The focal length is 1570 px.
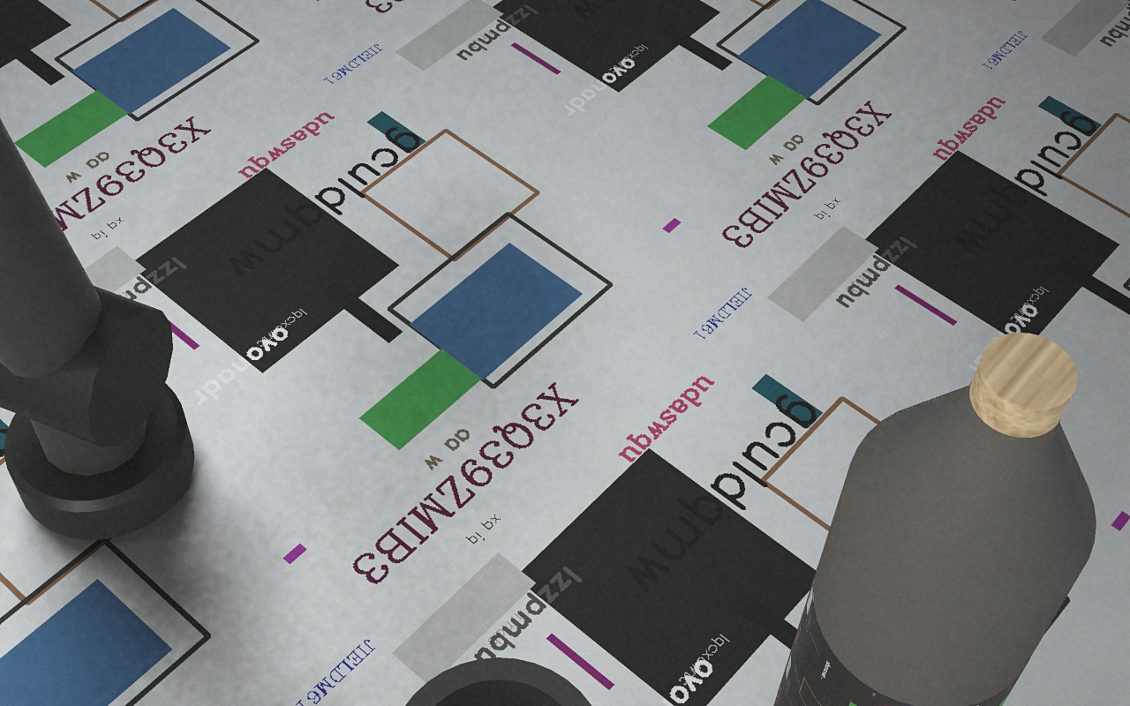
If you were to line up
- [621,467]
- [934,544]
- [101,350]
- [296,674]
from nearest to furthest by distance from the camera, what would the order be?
[934,544] → [101,350] → [296,674] → [621,467]

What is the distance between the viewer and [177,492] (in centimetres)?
81.0

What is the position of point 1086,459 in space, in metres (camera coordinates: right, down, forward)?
(0.282, 0.058, 0.849)

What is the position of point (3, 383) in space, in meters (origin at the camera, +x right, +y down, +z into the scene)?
(-0.259, 0.014, 0.721)

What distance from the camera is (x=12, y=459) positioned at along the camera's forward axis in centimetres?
78.9

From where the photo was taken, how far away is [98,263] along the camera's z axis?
2.994ft

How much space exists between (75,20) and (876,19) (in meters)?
0.535

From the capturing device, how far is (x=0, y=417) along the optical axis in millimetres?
845

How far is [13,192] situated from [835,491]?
1.448 feet

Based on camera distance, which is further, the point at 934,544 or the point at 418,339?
the point at 418,339

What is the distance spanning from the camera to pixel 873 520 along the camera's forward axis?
54.1 cm

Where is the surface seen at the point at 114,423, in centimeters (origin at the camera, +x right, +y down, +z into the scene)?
(-21.2, 3.3, 73.6)

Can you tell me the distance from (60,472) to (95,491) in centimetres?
2.2

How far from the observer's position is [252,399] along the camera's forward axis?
85.7 centimetres

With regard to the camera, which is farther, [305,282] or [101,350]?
[305,282]

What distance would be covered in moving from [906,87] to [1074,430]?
0.901ft

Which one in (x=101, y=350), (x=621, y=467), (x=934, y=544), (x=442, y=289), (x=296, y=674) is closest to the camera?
(x=934, y=544)

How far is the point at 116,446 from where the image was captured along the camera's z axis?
77.7 cm

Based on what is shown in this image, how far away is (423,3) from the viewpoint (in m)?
1.058

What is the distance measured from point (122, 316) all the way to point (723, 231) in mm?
376

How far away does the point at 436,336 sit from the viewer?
887 millimetres

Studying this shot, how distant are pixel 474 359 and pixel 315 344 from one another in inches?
3.54
